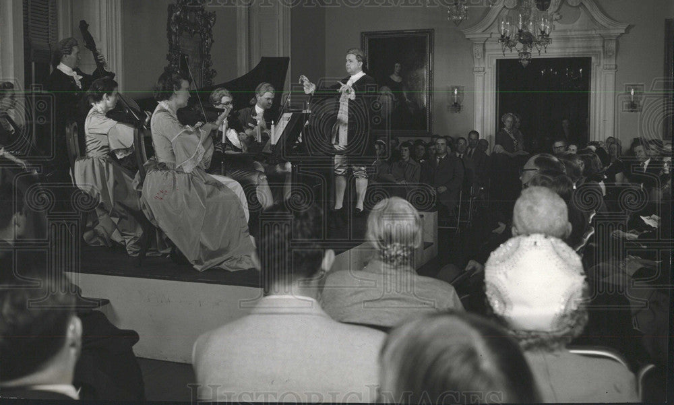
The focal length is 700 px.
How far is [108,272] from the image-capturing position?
392 centimetres

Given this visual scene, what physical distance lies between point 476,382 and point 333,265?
3.34 meters

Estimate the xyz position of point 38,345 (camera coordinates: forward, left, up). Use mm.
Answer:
(1488, 631, -302)

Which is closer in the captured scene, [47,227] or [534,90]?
[47,227]

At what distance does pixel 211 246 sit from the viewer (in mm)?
4113

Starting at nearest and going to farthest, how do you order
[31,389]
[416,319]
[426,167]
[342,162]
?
1. [416,319]
2. [31,389]
3. [342,162]
4. [426,167]

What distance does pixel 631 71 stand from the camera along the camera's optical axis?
34.4 ft

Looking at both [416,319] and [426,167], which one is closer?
[416,319]

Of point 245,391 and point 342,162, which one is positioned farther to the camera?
point 342,162

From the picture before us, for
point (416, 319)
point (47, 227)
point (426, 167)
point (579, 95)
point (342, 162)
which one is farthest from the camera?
point (579, 95)

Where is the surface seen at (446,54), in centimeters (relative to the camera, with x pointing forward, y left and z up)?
(1138, -177, 239)

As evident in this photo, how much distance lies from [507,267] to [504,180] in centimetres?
637

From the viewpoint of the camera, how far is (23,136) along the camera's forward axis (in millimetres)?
5312

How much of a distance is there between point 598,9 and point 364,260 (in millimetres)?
7321

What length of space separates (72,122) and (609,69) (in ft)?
27.4

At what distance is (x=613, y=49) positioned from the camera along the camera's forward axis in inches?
412

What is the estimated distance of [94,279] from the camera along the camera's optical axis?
392 centimetres

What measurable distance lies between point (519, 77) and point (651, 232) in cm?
646

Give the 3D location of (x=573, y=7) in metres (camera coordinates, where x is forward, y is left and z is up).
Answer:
(10.60, -3.57, 2.95)

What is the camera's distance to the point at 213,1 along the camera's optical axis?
9.50 m

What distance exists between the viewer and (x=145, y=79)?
26.0ft

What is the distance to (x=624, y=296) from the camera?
3.04 m

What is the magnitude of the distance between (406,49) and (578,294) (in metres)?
9.75
